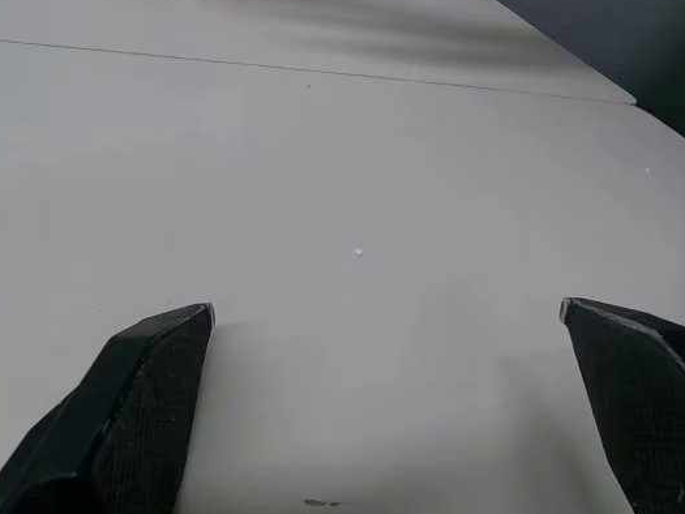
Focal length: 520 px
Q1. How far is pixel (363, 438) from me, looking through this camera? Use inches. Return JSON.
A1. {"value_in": 3.9}

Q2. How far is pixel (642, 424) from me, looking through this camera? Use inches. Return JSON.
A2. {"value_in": 3.0}

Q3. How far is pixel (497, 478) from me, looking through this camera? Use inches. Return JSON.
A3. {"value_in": 3.9}

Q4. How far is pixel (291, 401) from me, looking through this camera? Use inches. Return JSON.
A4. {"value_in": 4.0}

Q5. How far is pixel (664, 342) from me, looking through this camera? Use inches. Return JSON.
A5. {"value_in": 2.8}

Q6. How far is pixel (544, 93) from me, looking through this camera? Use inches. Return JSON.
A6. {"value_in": 11.8}

